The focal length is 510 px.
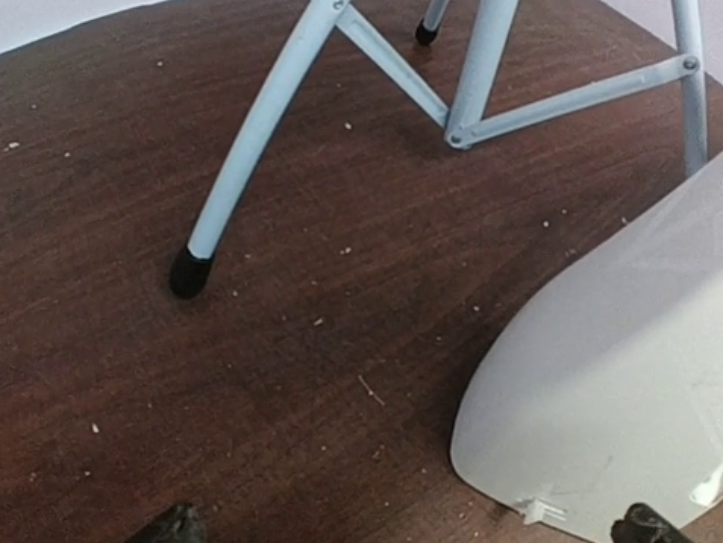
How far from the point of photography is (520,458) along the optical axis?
6.95 inches

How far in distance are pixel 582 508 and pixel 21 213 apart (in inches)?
13.69

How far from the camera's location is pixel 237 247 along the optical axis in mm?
276

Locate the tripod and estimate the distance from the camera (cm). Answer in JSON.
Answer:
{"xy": [288, 78], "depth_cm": 19.4}

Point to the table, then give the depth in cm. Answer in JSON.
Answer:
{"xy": [91, 352], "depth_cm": 22.8}

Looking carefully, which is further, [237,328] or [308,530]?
[237,328]

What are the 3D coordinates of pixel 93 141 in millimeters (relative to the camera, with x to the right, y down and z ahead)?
(-190, -90, 320)

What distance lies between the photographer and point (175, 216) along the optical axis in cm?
28.5

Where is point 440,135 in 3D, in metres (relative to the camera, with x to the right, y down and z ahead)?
(0.056, -0.098, 0.355)

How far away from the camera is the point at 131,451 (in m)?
0.20

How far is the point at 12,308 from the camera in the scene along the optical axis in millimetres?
237

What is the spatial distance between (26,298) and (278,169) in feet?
0.56

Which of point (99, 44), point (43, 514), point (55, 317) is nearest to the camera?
point (43, 514)

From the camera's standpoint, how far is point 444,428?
225 mm

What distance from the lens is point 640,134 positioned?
0.40 metres

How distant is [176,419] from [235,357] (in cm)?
4.1

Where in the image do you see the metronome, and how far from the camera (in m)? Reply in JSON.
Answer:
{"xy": [696, 335], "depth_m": 0.122}

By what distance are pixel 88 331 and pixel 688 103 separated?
331 millimetres

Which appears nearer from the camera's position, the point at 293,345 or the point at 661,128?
the point at 293,345

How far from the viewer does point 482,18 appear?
0.786ft
